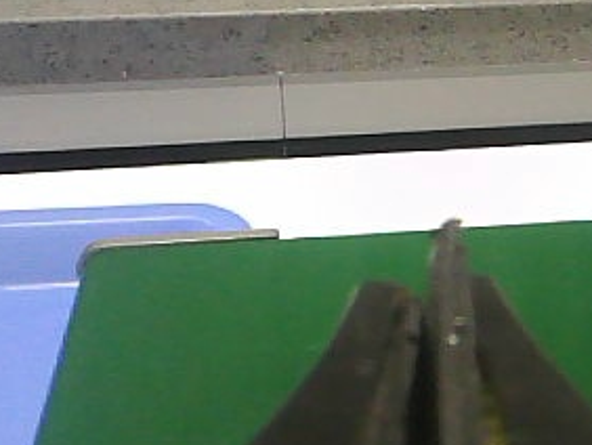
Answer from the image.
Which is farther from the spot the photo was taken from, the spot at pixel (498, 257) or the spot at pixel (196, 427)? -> The spot at pixel (498, 257).
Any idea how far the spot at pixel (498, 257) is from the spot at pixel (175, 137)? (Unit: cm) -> Around 25.5 cm.
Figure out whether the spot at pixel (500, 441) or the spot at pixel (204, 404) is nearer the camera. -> The spot at pixel (500, 441).
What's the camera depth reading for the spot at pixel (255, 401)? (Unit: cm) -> Around 36.0 cm.
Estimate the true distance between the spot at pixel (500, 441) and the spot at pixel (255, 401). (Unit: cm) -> Around 28.4 cm.
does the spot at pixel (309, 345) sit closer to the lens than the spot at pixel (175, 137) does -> Yes.
